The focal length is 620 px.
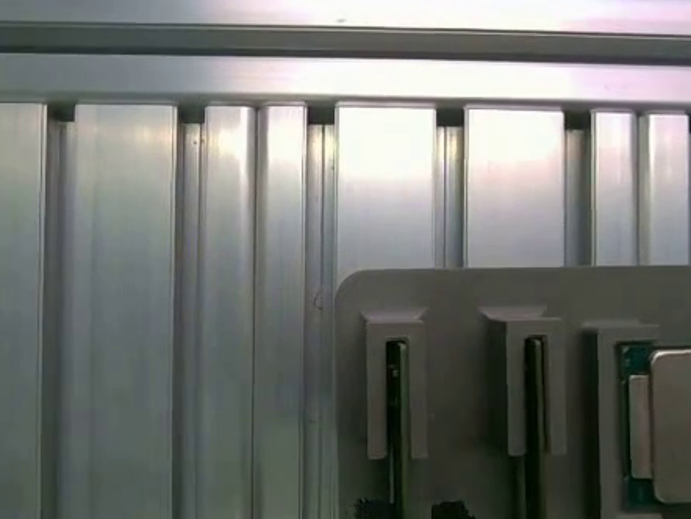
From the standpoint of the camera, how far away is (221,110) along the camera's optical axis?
0.643 feet

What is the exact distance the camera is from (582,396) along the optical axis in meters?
0.17

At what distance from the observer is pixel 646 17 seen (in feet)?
0.63

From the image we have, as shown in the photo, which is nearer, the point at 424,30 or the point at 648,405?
the point at 648,405

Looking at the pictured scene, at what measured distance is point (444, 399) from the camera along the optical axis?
176 millimetres

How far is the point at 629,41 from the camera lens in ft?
0.63

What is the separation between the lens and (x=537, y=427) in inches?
6.01

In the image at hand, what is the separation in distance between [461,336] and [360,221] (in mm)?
47

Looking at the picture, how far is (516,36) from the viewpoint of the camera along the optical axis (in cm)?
19.3

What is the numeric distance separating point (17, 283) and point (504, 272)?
148 millimetres

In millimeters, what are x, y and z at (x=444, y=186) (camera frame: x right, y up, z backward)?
(31, 23, -193)

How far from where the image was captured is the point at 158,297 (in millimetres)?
193

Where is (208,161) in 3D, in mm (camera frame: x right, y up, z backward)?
(-42, 30, -196)

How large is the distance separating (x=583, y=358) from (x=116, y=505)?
0.15 metres

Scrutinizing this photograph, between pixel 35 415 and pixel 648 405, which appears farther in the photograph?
pixel 35 415

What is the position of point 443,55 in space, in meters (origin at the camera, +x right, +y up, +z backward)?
(0.031, 0.065, -0.197)

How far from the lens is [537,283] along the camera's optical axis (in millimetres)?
180

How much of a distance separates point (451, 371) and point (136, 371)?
9.6 centimetres

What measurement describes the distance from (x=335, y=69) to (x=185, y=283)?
81mm

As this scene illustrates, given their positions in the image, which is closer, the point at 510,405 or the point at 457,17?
the point at 510,405

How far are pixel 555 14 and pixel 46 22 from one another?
158 mm
